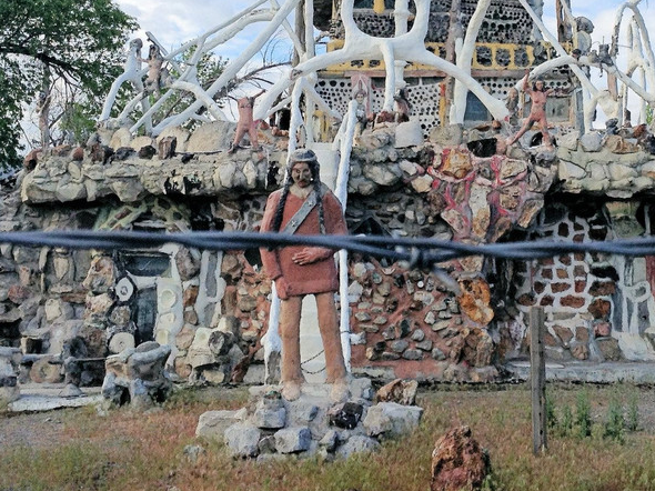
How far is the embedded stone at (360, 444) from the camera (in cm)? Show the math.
Opposite edges: (336, 452), (379, 444)
Real size ~ 34.6 cm
Size in pixels = sqrt((379 - 336)**2 + (452 - 444)**2) = 44 px
Focal length ~ 990 px
Distance = focal length * real size / size in pixels = 990 * 34.6 / 44 = 778.5 cm
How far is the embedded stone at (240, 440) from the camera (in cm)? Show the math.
Opposite edges: (224, 438), (261, 438)
Real size ~ 28.3 cm
Size in pixels = 261 - 224 = 37 px
Distance = focal length * real size / size in pixels = 990 * 28.3 / 37 = 757.2 cm
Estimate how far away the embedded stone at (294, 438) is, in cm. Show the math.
Opposite edges: (273, 440), (311, 440)
Real size ~ 29.6 cm
Size in pixels = 311 - 273 = 38 px
Distance = focal length * real size / size in pixels = 990 * 29.6 / 38 = 771.2 cm
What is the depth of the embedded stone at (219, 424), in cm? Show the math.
Opposite edges: (198, 420), (239, 420)
Real size ~ 35.1 cm
Size in pixels = 239 - 198 = 41 px
Distance = focal length * real size / size in pixels = 990 * 35.1 / 41 = 847.5 cm
